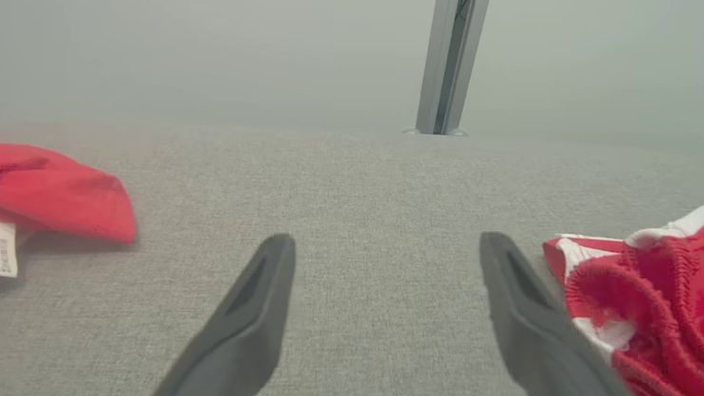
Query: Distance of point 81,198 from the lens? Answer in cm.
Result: Approximately 25.7 cm
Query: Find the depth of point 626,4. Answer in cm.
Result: Approximately 62.8 cm
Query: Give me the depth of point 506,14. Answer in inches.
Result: Approximately 25.4 in
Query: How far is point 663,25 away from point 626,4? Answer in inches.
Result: Approximately 2.8 in
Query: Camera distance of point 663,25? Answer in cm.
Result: Approximately 64.2 cm
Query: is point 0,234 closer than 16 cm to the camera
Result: No
